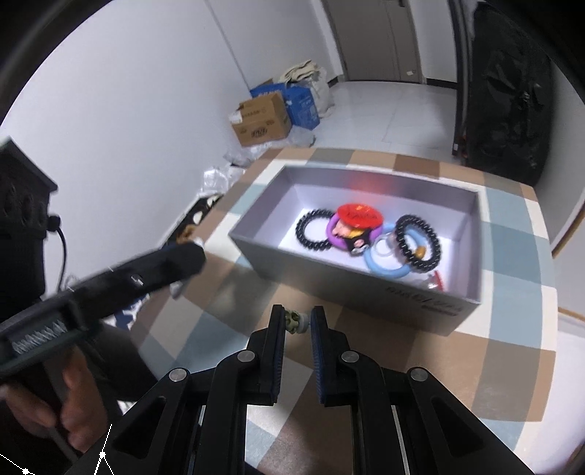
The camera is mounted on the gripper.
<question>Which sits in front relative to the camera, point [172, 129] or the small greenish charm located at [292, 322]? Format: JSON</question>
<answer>{"result": "small greenish charm located at [292, 322]"}</answer>
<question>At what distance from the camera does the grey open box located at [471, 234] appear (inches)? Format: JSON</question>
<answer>{"result_in": 5.2}</answer>
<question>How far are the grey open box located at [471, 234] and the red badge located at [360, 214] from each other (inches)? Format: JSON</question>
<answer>{"result_in": 3.8}</answer>
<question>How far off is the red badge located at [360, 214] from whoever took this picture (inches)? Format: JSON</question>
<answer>{"result_in": 7.4}</answer>
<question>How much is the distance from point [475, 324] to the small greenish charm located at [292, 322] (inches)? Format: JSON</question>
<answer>{"result_in": 5.6}</answer>
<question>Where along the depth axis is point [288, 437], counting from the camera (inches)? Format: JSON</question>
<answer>{"result_in": 4.9}</answer>
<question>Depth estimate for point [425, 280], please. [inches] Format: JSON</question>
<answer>{"result_in": 6.5}</answer>
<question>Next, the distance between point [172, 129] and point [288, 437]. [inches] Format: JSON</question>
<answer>{"result_in": 44.2}</answer>
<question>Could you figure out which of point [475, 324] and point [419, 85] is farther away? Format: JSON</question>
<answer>{"result": "point [419, 85]"}</answer>
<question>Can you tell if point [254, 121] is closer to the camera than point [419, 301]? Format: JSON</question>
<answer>{"result": false}</answer>
